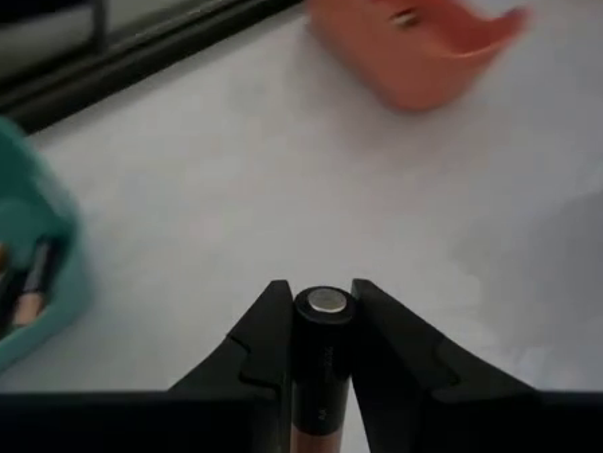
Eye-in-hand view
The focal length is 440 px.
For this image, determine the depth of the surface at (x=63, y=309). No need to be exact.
That's 0.19 meters.
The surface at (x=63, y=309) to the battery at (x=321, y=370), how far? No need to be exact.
It comes to 0.15 meters.
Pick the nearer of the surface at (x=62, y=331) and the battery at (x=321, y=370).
Should be the battery at (x=321, y=370).
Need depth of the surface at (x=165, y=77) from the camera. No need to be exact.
The surface at (x=165, y=77) sits about 0.30 meters away.
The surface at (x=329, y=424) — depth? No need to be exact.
Roughly 0.10 meters from the viewpoint.
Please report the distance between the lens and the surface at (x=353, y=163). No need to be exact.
Estimated at 0.29 meters.
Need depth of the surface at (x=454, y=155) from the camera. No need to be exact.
0.31 meters from the camera.
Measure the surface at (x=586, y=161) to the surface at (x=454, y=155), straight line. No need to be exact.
It comes to 0.10 meters.
